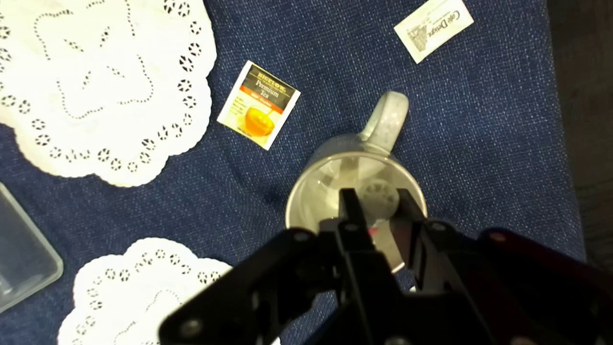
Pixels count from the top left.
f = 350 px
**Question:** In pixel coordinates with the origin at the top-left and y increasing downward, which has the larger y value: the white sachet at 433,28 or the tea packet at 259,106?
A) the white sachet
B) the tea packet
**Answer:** B

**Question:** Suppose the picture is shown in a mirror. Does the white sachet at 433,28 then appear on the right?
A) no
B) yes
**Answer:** A

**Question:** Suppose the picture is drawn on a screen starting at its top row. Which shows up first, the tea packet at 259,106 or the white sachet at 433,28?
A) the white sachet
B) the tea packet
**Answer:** A

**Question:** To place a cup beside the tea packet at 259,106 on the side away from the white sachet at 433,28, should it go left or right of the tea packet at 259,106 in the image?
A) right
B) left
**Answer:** B

